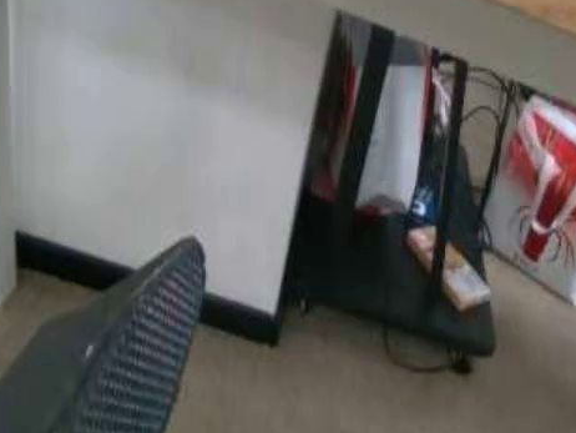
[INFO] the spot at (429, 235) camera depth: 1.26 meters
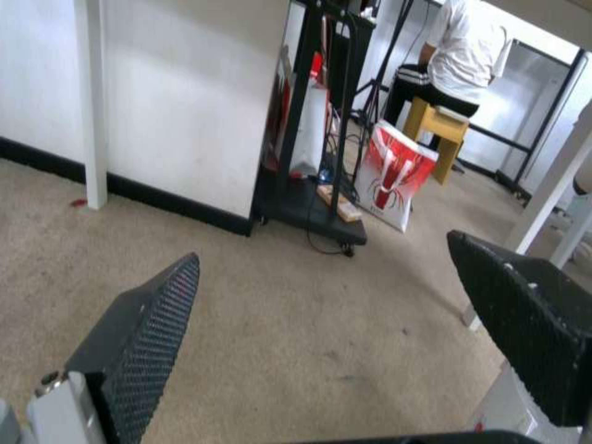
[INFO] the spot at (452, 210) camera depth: 1.87 meters
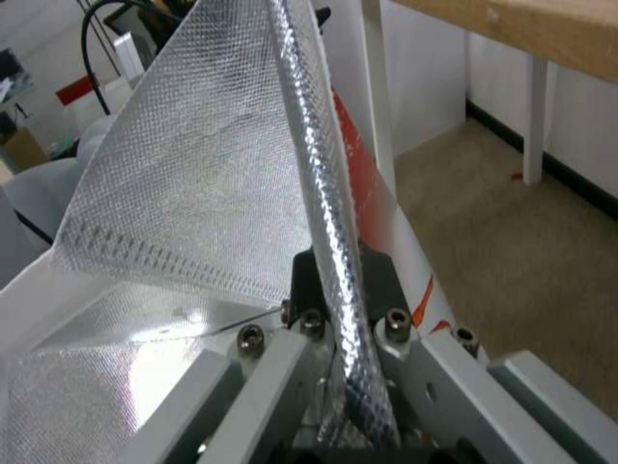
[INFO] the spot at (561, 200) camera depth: 0.99 meters
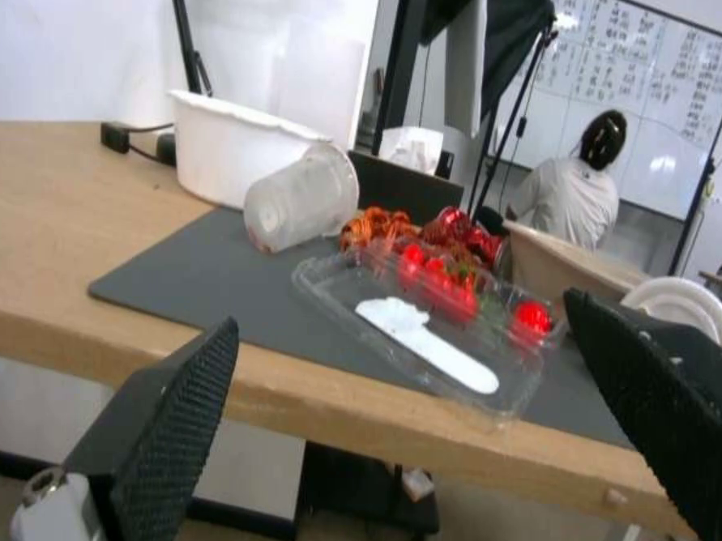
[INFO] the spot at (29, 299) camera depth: 0.22 meters
